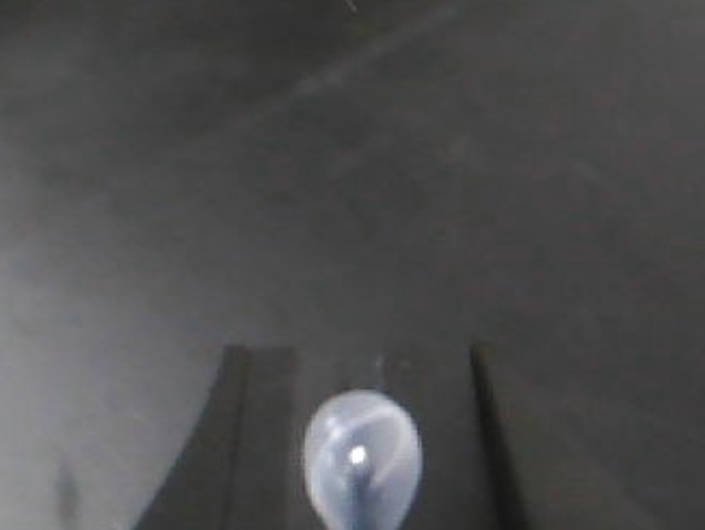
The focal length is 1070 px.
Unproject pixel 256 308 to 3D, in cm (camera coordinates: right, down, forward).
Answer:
(-3.6, 1.6, 40.2)

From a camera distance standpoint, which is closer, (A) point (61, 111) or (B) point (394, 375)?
(B) point (394, 375)

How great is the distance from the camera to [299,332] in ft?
1.274

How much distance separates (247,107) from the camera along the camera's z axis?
504 mm

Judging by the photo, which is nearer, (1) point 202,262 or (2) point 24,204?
(1) point 202,262

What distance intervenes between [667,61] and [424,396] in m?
0.399

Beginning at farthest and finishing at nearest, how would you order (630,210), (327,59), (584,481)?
1. (327,59)
2. (630,210)
3. (584,481)

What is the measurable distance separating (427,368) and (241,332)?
29.1 centimetres

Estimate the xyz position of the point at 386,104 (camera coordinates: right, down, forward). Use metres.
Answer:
(0.015, -0.073, 0.484)

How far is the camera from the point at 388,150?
45.9 cm

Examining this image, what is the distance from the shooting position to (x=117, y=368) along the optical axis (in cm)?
39.2

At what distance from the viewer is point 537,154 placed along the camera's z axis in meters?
0.437

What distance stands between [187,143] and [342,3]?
132mm

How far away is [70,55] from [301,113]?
0.164 metres

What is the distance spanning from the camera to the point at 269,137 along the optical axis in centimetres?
48.3

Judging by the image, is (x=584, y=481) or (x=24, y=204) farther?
(x=24, y=204)

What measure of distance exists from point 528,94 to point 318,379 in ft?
1.256

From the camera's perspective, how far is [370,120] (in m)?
0.477

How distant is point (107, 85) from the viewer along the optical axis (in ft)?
1.789

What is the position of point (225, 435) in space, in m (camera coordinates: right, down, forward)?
(-0.012, 0.015, 0.100)

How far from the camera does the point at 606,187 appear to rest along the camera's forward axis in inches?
16.32

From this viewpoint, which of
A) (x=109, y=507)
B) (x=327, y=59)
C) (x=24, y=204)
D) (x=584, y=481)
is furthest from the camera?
(x=327, y=59)

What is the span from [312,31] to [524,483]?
0.480 metres
